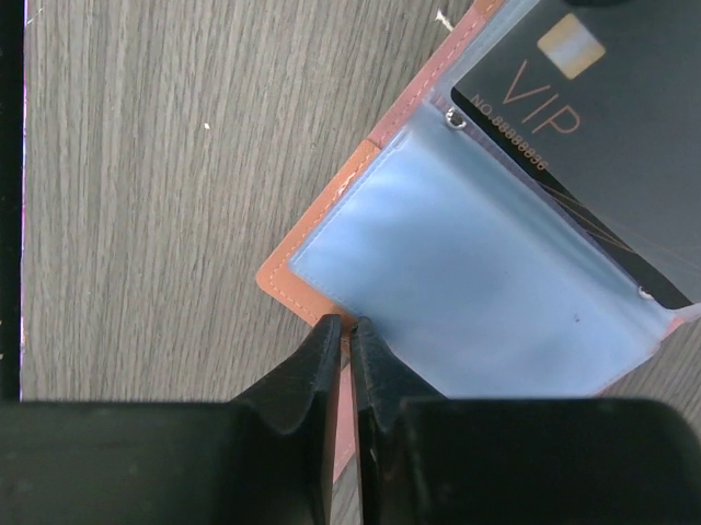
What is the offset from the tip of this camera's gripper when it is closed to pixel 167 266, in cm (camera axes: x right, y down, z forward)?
(-5.8, -1.9, 0.6)

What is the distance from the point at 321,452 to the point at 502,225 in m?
0.073

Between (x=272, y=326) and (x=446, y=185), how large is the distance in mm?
74

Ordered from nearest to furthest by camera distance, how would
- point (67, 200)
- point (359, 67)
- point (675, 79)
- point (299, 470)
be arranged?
point (299, 470) → point (675, 79) → point (359, 67) → point (67, 200)

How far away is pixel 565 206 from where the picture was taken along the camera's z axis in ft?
0.392

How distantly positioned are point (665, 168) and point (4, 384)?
0.230 m

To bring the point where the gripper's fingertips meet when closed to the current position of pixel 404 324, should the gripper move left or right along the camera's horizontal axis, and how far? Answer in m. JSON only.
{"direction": "right", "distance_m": 0.018}

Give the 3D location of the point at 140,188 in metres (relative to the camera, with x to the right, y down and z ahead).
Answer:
(-0.065, -0.023, 0.148)

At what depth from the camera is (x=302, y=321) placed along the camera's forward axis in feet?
0.512

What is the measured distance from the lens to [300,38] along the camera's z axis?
12.7 cm

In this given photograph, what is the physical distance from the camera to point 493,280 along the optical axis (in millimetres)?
132

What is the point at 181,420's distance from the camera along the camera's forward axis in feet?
0.108

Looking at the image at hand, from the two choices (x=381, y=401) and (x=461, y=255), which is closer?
(x=381, y=401)

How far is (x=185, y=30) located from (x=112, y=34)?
0.022m

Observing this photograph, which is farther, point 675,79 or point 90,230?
point 90,230

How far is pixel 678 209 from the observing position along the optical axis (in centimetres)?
10.4

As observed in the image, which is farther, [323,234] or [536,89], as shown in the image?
[323,234]

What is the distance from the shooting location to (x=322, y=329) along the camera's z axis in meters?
0.127

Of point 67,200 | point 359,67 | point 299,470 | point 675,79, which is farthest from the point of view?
point 67,200

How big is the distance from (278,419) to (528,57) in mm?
84

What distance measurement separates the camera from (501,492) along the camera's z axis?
3.0 cm

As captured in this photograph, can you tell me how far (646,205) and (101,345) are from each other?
17.5 centimetres

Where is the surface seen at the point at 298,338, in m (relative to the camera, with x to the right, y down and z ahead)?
(-0.017, 0.025, 0.158)

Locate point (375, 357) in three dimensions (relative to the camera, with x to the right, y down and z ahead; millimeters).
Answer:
(5, 21, 105)

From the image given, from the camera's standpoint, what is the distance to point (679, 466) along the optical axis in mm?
31

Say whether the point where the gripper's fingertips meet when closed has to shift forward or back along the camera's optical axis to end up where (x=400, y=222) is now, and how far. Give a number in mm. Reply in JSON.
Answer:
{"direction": "back", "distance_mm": 19}

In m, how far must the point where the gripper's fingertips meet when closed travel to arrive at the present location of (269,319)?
0.026
